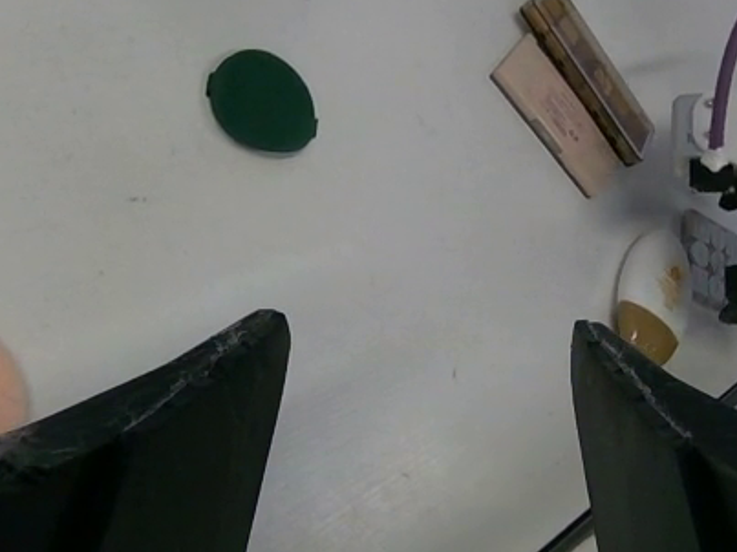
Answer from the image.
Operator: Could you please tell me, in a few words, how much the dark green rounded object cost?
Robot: Can't tell from the photo.
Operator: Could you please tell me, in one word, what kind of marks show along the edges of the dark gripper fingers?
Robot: Scratches
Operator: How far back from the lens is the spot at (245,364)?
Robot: 12.8 cm, roughly.
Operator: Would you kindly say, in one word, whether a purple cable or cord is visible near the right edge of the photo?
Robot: Yes
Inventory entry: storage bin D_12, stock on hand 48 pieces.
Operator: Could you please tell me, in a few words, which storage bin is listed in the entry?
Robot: Bin D_12
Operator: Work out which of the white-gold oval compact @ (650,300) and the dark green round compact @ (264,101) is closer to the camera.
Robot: Looks like the dark green round compact.
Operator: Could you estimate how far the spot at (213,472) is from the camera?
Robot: Depth: 11.3 cm.
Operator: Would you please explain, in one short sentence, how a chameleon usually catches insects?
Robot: It shoots out its long, sticky tongue to grab them.
